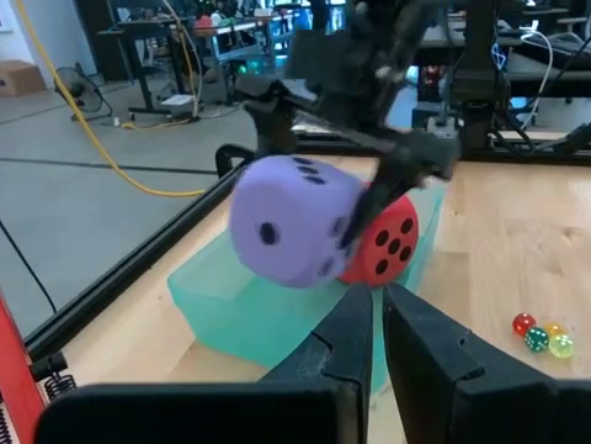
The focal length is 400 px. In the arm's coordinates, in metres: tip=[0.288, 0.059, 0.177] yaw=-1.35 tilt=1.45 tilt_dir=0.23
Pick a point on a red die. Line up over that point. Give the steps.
Red die: pixel (390, 241)
Going straight down, the gripper lands: below the image
Error right in the image ≈ 0.031 m
Error up in the image ≈ 0.229 m
Image right, in the arm's axes = (cos(yaw), sin(yaw)) = (cos(-1.35), sin(-1.35)) = (0.219, -0.976)
Image up, in the arm's axes = (-sin(yaw), cos(yaw)) = (0.976, 0.219)
Move = error right × image right + error up × image up = 0.031 × (0.219, -0.976) + 0.229 × (0.976, 0.219) = (0.230, 0.020) m
Goal = tip + move = (0.288, 0.059) + (0.230, 0.020) = (0.518, 0.079) m
Distance to move = √(0.230² + 0.020²) = 0.231 m
Already lined up (within 0.02 m)? 0.231 ≥ 0.02, so no
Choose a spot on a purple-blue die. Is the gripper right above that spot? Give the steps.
Purple-blue die: pixel (293, 222)
Going straight down, the gripper lands: below the image
Error right in the image ≈ -0.044 m
Error up in the image ≈ 0.154 m
Image right, in the arm's axes = (cos(yaw), sin(yaw)) = (cos(-1.35), sin(-1.35)) = (0.219, -0.976)
Image up, in the arm's axes = (-sin(yaw), cos(yaw)) = (0.976, 0.219)
Move = error right × image right + error up × image up = -0.044 × (0.219, -0.976) + 0.154 × (0.976, 0.219) = (0.141, 0.077) m
Goal = tip + move = (0.288, 0.059) + (0.141, 0.077) = (0.429, 0.136) m
Distance to move = √(0.141² + 0.077²) = 0.161 m
Lined up (within 0.02 m)? 0.161 ≥ 0.02, so no
